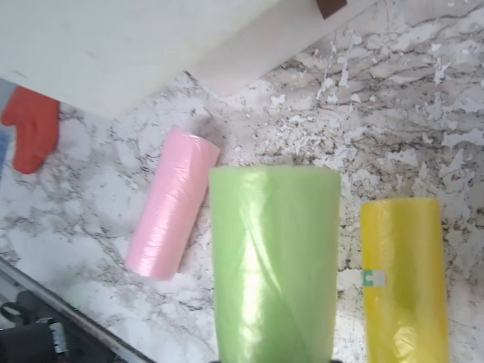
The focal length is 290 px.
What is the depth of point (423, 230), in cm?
18.5
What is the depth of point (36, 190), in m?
0.432
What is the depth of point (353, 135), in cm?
24.5
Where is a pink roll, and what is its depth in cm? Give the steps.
Location: (188, 155)
Endpoints: (148, 276), (196, 135)
Span in the image = sqrt((196 - 148)**2 + (276 - 135)**2) = 149 px
Real span ~ 12.8 cm
Distance from the camera = focal length * real span / span in the image = 290 * 12.8 / 149 = 24.9 cm
